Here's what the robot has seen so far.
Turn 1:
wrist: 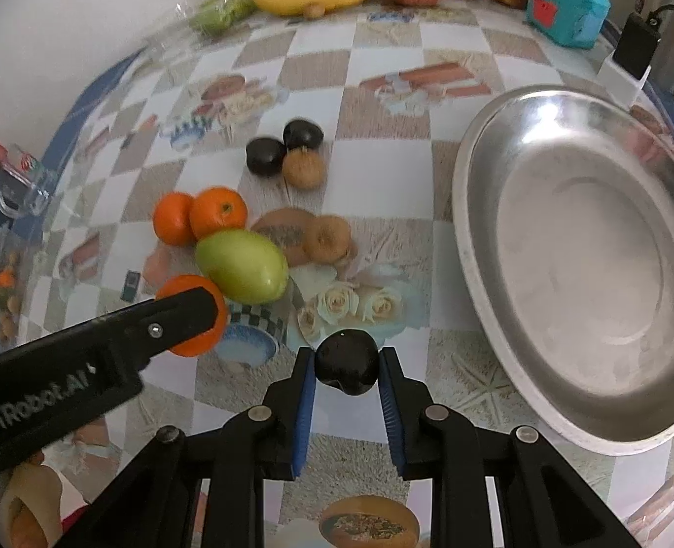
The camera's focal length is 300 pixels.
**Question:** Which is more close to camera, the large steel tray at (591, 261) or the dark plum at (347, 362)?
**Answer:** the dark plum

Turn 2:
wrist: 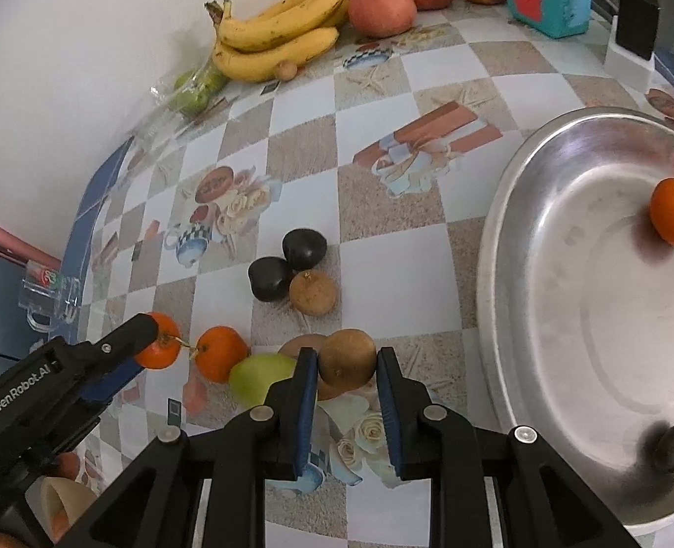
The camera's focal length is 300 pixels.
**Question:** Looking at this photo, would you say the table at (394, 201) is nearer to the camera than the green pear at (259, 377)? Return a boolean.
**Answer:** false

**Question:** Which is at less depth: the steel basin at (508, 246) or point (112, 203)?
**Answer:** That would be the steel basin at (508, 246).

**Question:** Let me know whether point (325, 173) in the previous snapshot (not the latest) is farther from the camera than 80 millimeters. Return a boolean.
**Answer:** true

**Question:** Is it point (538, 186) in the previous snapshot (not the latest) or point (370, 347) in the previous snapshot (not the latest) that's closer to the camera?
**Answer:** That would be point (370, 347) in the previous snapshot (not the latest).

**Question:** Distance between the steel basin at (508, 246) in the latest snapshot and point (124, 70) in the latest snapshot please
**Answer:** Looks like 639 millimeters.

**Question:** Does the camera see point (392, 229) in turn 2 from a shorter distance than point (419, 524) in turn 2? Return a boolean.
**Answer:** false

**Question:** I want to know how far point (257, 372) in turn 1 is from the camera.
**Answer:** The camera is 158 millimeters from point (257, 372) in turn 1.

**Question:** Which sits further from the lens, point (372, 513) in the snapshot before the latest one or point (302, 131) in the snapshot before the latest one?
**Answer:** Farther: point (302, 131) in the snapshot before the latest one

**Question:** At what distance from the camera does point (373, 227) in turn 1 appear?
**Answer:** Maybe 171 millimeters.

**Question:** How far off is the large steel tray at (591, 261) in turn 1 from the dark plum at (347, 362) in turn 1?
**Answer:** The distance is about 158 millimeters.

